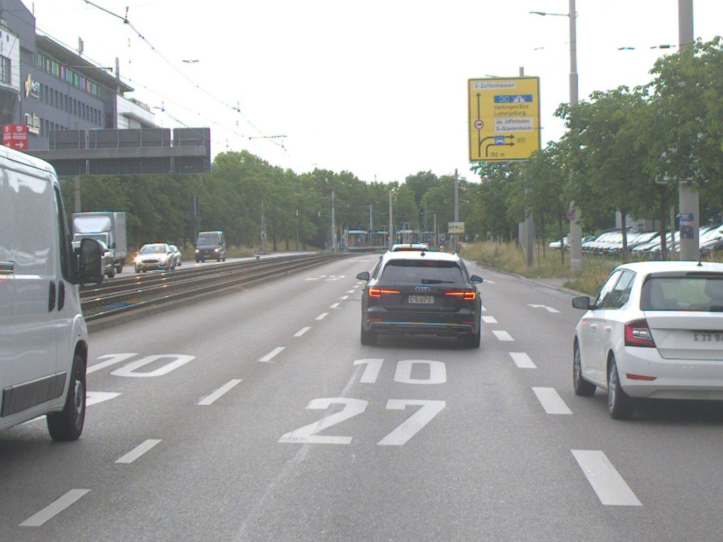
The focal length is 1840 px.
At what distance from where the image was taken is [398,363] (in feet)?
77.5

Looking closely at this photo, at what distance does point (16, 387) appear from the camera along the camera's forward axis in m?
11.4

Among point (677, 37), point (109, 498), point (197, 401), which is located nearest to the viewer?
point (109, 498)

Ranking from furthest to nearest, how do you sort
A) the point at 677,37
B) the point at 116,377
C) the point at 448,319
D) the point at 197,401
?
1. the point at 677,37
2. the point at 448,319
3. the point at 116,377
4. the point at 197,401

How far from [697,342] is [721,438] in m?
0.84

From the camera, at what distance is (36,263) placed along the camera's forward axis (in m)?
12.0

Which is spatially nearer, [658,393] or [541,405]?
[658,393]

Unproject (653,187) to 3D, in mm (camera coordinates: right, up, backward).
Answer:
(7407, 2101, -46752)

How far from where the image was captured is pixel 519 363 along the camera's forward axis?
24.0m

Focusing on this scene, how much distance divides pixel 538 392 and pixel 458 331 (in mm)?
6352

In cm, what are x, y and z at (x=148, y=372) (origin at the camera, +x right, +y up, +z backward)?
(-248, -117, -2142)

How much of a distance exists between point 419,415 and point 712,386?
283 cm

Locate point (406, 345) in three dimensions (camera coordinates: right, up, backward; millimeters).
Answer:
(662, -1089, -27235)

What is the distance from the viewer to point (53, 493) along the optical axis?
11.5 meters

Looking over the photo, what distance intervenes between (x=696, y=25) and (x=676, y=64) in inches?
270

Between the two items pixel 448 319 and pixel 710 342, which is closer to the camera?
pixel 710 342

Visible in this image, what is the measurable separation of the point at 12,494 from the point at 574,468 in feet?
13.8

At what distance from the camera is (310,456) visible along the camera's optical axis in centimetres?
1390

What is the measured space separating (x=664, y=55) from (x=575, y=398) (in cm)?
2577

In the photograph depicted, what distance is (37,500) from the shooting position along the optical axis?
11.2 m

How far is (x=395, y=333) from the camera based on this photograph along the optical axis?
2671cm

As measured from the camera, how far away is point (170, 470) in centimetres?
1285

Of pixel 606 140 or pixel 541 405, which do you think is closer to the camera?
pixel 541 405
